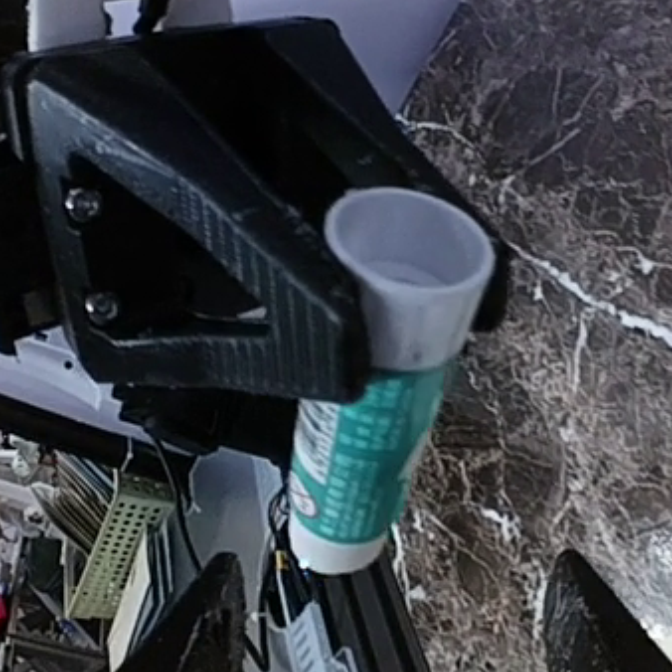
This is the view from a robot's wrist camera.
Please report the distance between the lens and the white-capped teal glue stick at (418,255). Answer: ~0.092 meters
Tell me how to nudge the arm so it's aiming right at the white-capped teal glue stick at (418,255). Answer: 0.003 meters right, 0.045 meters up
